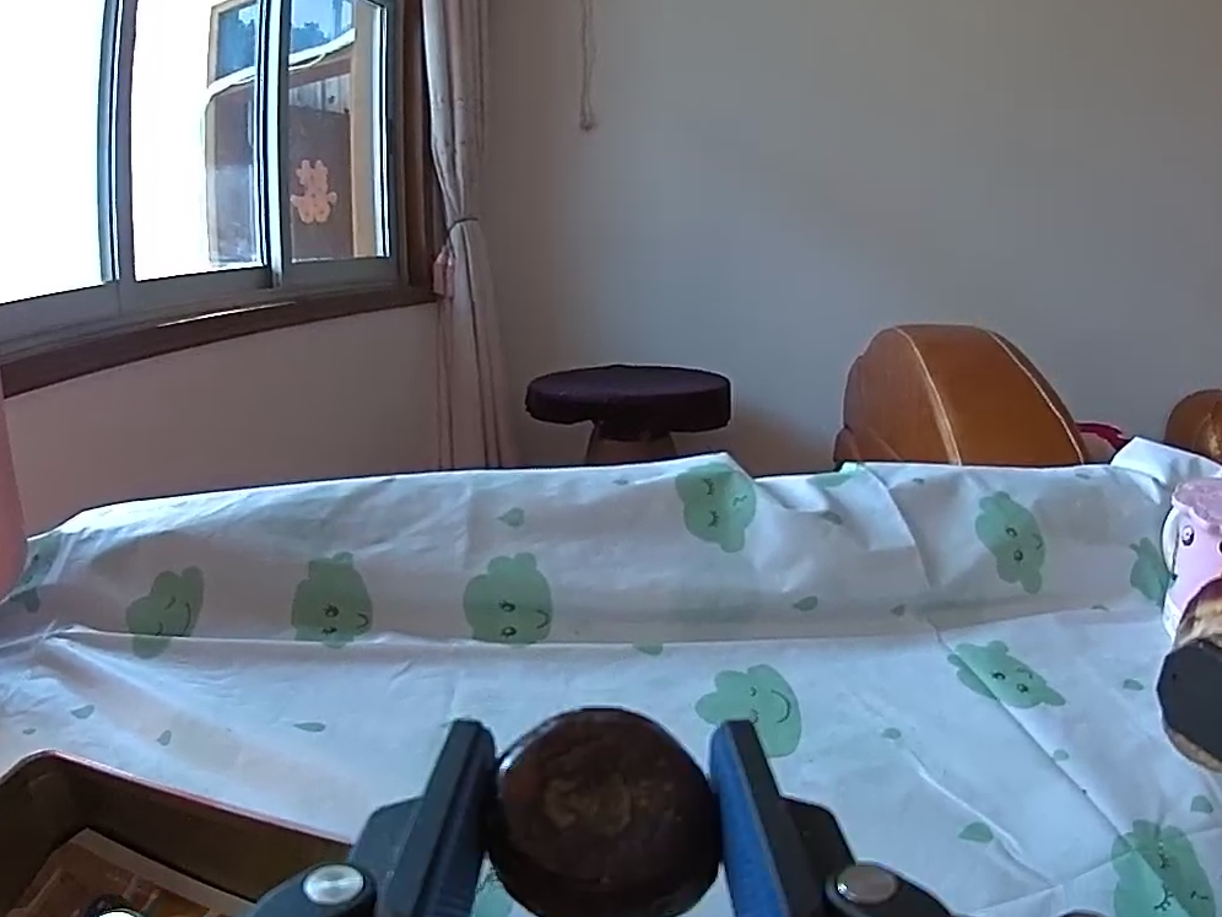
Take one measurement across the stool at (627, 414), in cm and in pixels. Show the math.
Real span ≈ 57.0 cm
Edge pixels: (529, 414), (730, 414)
Span in pixels = 730 − 529 = 201 px
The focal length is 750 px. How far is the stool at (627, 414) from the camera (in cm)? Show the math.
Depth = focal length × real span / span in pixels = 750 × 57.0 / 201 = 212.7 cm
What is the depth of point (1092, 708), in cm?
28.7
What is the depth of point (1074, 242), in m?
1.98
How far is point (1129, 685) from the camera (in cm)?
30.1
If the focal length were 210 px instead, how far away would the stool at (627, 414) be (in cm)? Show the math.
Depth = focal length × real span / span in pixels = 210 × 57.0 / 201 = 59.6 cm
